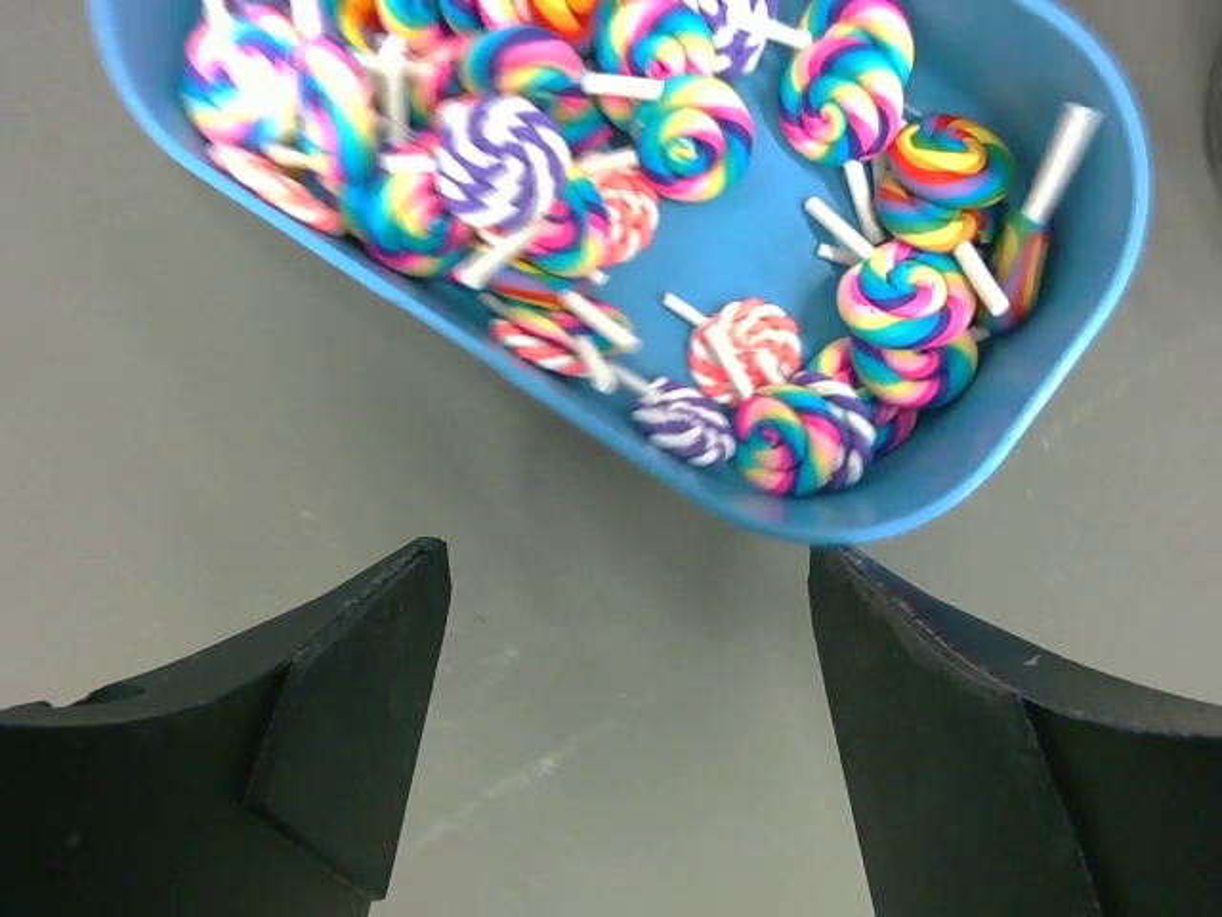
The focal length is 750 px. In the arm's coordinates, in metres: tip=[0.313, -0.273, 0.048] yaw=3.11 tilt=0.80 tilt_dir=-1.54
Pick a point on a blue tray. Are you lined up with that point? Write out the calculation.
Blue tray: at (999, 62)
Going straight down, the gripper lands at: (638, 526)
Gap right in the picture ≈ 0.080 m
Gap up in the picture ≈ 0.103 m
Picture right, in the arm's axes = (cos(yaw), sin(yaw)) = (cos(3.11), sin(3.11)) = (-1.000, 0.032)
Picture up, in the arm's axes = (-sin(yaw), cos(yaw)) = (-0.032, -1.000)
Move = gap right × picture right + gap up × picture up = 0.080 × (-1.000, 0.032) + 0.103 × (-0.032, -1.000) = (-0.083, -0.100) m
Target = tip + move = (0.313, -0.273) + (-0.083, -0.100) = (0.230, -0.373) m
Distance to move = √((-0.083)² + (-0.100)²) = 0.130 m
Lined up (within 0.02 m)? 0.130 ≥ 0.02, so no
